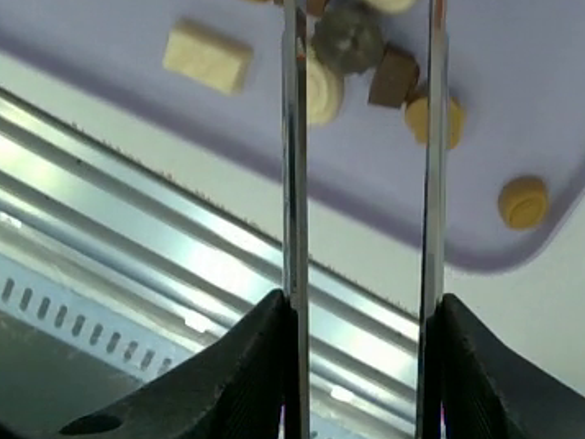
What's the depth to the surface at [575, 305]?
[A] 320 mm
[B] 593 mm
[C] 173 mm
[A] 320 mm

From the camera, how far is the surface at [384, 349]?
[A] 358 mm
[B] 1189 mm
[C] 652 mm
[A] 358 mm

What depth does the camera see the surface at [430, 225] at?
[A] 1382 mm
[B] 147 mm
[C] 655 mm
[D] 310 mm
[D] 310 mm

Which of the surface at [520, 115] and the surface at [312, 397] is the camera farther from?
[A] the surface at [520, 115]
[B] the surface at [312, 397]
[B] the surface at [312, 397]

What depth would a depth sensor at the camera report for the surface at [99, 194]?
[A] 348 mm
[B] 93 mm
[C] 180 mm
[A] 348 mm

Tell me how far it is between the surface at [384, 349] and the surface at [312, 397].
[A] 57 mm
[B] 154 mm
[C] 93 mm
[A] 57 mm

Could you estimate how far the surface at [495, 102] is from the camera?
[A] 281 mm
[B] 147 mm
[A] 281 mm

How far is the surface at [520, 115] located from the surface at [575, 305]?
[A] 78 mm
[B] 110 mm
[B] 110 mm

